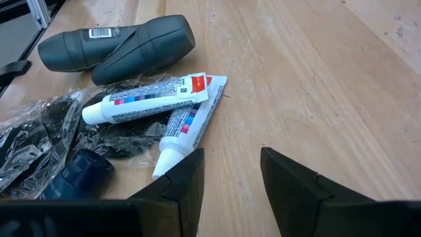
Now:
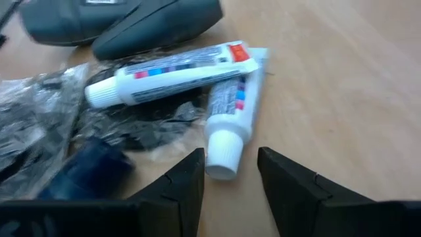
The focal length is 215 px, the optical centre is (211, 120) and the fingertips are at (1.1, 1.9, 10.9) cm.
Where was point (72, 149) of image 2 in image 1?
[69, 158]
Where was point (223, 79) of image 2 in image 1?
[180, 107]
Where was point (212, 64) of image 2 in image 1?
[173, 94]
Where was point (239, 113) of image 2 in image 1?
[183, 136]
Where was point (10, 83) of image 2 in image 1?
[33, 103]
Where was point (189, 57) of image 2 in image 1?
[158, 88]
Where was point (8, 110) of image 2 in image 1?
[29, 126]
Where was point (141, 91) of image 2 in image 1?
[118, 114]
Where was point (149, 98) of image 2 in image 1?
[125, 119]
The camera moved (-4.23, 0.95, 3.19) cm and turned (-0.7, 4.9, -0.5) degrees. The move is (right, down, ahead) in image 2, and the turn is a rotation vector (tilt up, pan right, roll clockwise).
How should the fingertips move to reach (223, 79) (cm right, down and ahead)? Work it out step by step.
In image 1: (180, 107)
Lens distortion: small
Corrected for the turn = (180, 107) rotated by (0.7, -4.9, 0.5) degrees = (161, 104)
Shift in x = 161 − 223 = -62 px
Pixels from centre = 161 − 211 = -50 px
Depth = (focal length × move right − pixels from centre × move ahead) / shift = (215 × (-4.23) − (-50) × 3.19) / (-62) = (-909.45 − (-159.5)) / (-62) = -749.95 / (-62) = 12.1 cm
Right of the camera = (x − centre x) × depth / focal length = (223 − 211) × 12.1 / 215 = 0.7 cm
Down from the camera = (y − centre y) × depth / focal length = (79 − 120) × 12.1 / 215 = -2.3 cm
From the fingertips = (right, down, depth) − fingertips = (0.7, -2.3, 12.1) − (1.1, 1.9, 10.9) = (-0.4, -4.2, 1.2) cm
If I closed now, would that point be between the fingertips? no
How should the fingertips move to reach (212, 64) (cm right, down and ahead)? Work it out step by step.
In image 1: (173, 94)
Lens distortion: small
Corrected for the turn = (173, 94) rotated by (0.7, -4.9, 0.5) degrees = (154, 90)
Shift in x = 154 − 212 = -58 px
Pixels from centre = 154 − 211 = -57 px
Depth = (focal length × move right − pixels from centre × move ahead) / shift = (215 × (-4.23) − (-57) × 3.19) / (-58) = (-909.45 − (-181.83)) / (-58) = -727.62 / (-58) = 12.5 cm
Right of the camera = (x − centre x) × depth / focal length = (212 − 211) × 12.5 / 215 = 0.1 cm
Down from the camera = (y − centre y) × depth / focal length = (64 − 120) × 12.5 / 215 = -3.3 cm
From the fingertips = (right, down, depth) − fingertips = (0.1, -3.3, 12.5) − (1.1, 1.9, 10.9) = (-1.0, -5.2, 1.6) cm
If I closed now, would that point be between the fingertips? no
